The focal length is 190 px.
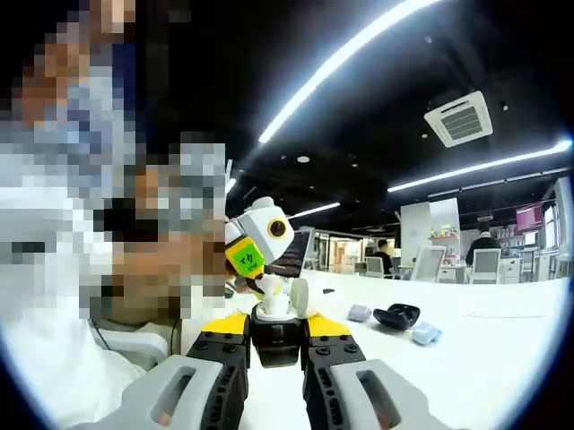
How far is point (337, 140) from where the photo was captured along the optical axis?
2.67 metres

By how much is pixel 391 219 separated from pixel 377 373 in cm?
621.0

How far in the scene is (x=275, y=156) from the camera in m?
3.39

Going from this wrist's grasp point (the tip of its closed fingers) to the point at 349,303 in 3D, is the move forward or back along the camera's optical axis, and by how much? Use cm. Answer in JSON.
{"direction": "forward", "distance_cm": 41.7}

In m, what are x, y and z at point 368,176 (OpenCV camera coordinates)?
(1.841, -1.054, 3.535)

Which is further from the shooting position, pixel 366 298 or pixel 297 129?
pixel 297 129

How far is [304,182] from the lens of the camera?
4.28 meters

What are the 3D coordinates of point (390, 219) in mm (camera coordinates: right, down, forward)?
(3468, -212, 5196)

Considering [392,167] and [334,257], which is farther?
[334,257]

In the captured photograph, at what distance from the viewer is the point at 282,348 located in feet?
0.29

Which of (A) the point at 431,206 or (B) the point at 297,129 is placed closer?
(B) the point at 297,129

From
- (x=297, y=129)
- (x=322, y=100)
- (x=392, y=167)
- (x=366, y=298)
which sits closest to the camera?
(x=366, y=298)

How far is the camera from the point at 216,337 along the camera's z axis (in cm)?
7.3

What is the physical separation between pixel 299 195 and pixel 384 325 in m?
4.82

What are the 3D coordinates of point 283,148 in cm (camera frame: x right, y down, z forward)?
(7.7, -137.1, 311.3)

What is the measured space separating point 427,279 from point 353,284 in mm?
1048

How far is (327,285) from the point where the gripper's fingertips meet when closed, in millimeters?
837

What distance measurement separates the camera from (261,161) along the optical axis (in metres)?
3.61

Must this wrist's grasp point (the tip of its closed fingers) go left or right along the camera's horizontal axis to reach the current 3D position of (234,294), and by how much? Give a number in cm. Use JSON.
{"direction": "left", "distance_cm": 16.4}

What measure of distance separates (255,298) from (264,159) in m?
3.31

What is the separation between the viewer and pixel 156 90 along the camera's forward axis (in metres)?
1.63

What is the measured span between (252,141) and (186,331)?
318.7 cm

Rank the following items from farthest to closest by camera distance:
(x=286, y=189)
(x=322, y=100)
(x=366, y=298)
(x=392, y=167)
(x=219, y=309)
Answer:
(x=286, y=189), (x=392, y=167), (x=322, y=100), (x=366, y=298), (x=219, y=309)

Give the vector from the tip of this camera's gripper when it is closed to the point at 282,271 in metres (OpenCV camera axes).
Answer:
(0.005, 0.156, 0.739)

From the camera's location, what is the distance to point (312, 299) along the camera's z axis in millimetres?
95

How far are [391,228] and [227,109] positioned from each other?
5.67m

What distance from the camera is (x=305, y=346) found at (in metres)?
0.08
